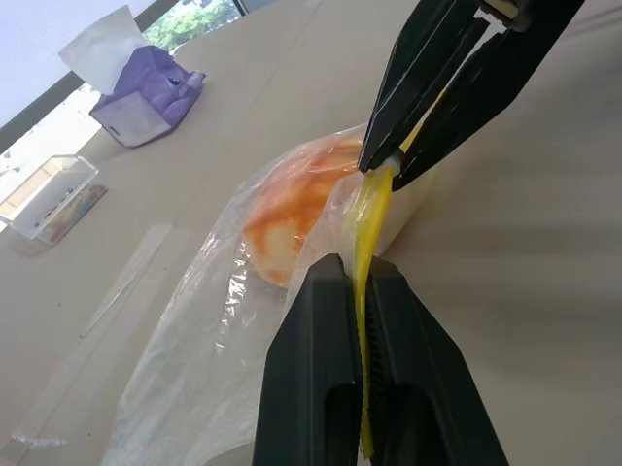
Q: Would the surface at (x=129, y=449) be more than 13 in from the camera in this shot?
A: No
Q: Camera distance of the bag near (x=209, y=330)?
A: 20 cm
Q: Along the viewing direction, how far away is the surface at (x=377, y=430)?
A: 7 cm
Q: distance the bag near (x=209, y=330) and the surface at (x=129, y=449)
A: 6 cm
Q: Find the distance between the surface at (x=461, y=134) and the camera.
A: 13 cm
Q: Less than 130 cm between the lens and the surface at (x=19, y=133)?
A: Yes
